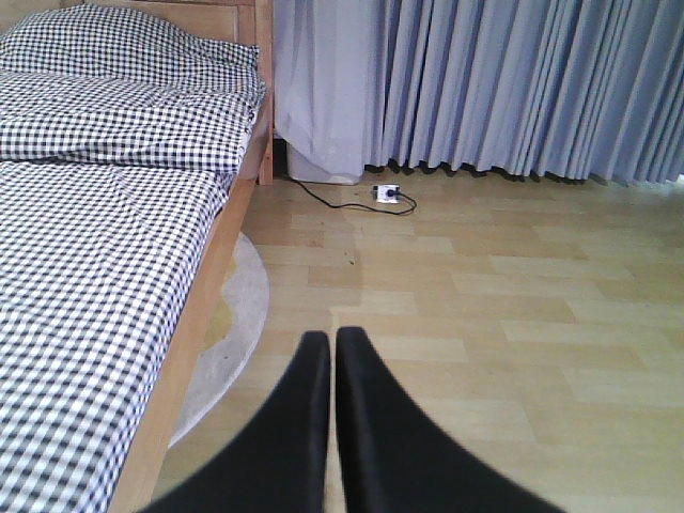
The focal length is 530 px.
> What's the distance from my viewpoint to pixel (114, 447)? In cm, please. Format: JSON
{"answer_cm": 65.4}
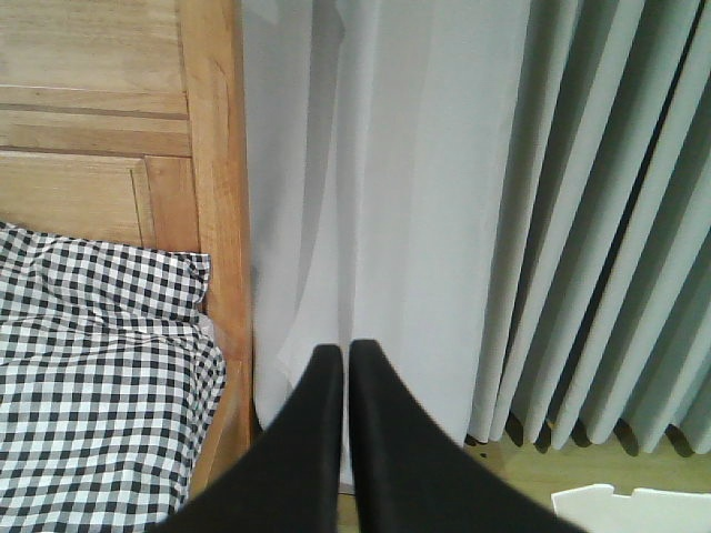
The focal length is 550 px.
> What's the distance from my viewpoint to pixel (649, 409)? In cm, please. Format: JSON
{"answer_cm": 123.5}
